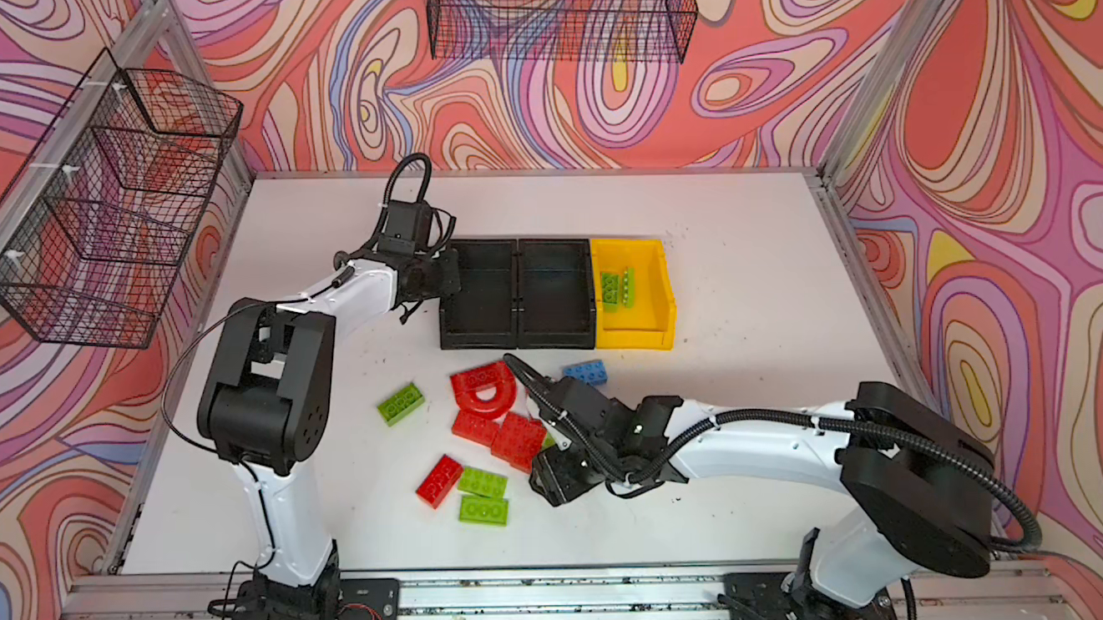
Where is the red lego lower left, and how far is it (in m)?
(446, 471), 0.837 m
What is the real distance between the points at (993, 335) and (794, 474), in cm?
54.7
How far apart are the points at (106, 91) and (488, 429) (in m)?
0.685
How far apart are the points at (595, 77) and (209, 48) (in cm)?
67.6
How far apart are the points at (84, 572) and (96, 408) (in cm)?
20.5
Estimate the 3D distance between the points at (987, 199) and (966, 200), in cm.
4.2
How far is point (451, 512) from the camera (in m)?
0.821
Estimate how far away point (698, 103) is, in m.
1.175
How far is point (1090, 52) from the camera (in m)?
0.713
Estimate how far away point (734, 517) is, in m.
0.823
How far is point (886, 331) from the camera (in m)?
1.048
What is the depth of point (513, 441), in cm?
87.3
